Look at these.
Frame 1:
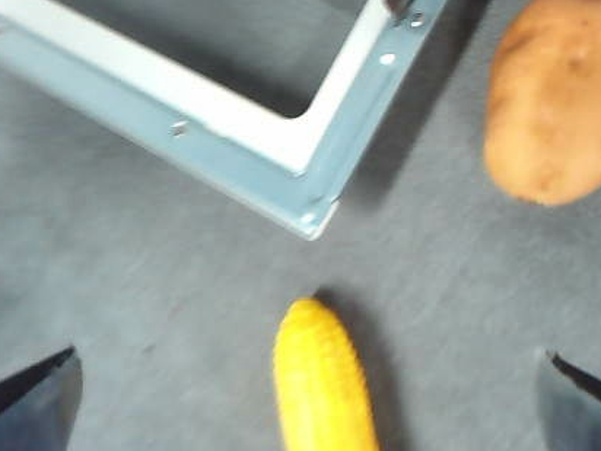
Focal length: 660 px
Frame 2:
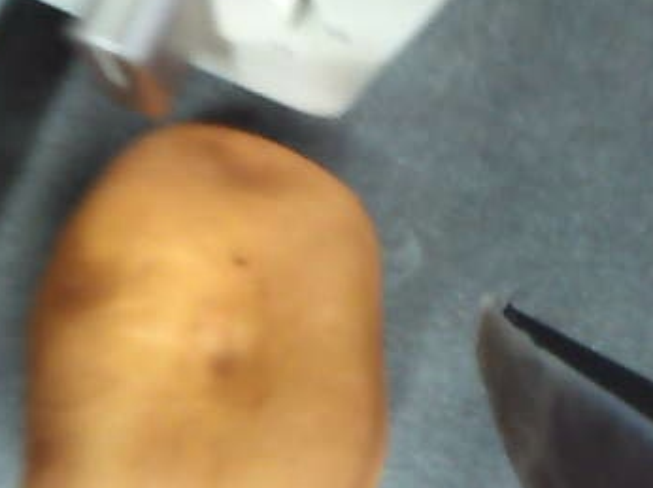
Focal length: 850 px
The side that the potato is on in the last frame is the left.
